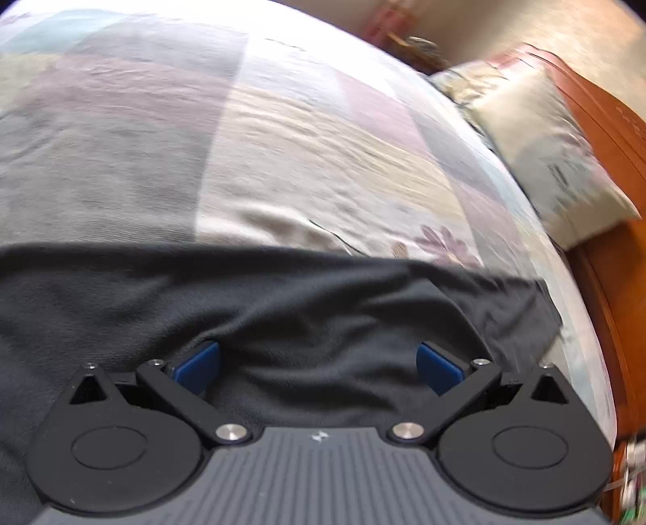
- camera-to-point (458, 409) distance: 6.5 cm.
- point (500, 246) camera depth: 41.9 cm.
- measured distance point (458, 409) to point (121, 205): 20.2 cm.
